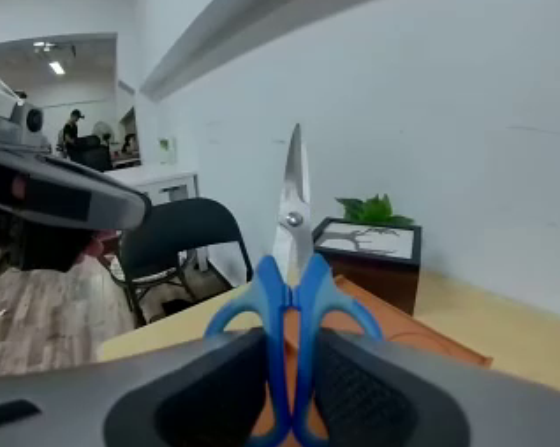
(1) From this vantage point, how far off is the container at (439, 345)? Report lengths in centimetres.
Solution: about 27.8 cm
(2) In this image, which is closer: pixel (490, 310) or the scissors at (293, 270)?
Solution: the scissors at (293, 270)
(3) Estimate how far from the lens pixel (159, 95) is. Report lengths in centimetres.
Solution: about 230.9 cm
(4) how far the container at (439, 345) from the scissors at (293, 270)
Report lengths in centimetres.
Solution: about 26.8 cm
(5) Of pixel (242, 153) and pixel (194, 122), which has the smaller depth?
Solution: pixel (242, 153)
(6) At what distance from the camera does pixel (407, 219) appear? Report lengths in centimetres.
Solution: about 56.5 cm
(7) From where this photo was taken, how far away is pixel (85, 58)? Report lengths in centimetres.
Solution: about 378.6 cm
